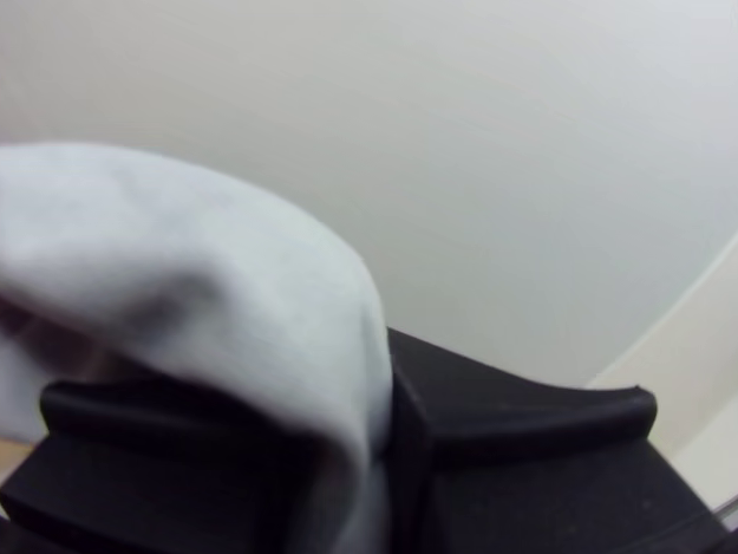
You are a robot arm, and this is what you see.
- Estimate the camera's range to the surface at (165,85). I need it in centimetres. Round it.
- Somewhere near 34 cm.
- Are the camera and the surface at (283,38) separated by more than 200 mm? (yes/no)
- Yes
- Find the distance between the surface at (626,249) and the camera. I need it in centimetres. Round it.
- Looks like 57 cm.
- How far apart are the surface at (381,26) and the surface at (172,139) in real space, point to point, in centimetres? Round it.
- Estimated: 25 cm.
